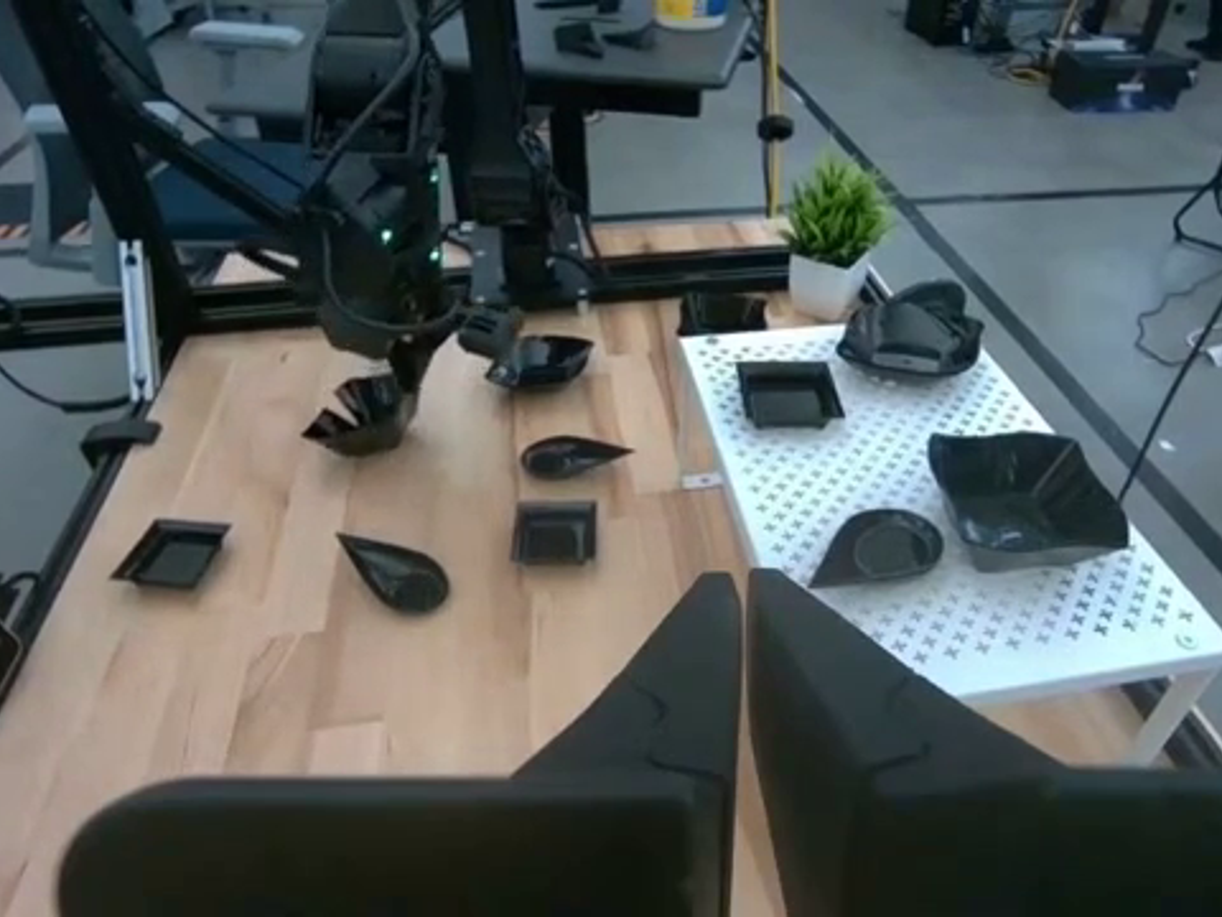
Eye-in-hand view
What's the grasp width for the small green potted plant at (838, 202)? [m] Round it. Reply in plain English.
The small green potted plant at (838, 202) is roughly 0.08m across.
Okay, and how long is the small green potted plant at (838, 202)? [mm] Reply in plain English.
The physical length of the small green potted plant at (838, 202) comes to roughly 148mm.
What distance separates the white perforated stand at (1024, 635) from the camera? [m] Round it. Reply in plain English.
From where the picture was taken, the white perforated stand at (1024, 635) is about 0.41m away.
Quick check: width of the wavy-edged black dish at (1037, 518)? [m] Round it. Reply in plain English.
In reality, the wavy-edged black dish at (1037, 518) is 0.08m wide.
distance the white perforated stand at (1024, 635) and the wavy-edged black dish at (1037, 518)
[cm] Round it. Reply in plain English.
The distance from the white perforated stand at (1024, 635) to the wavy-edged black dish at (1037, 518) is 6cm.
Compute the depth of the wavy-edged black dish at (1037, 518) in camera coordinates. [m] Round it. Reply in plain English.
The distance between the lens and the wavy-edged black dish at (1037, 518) is 0.43m.
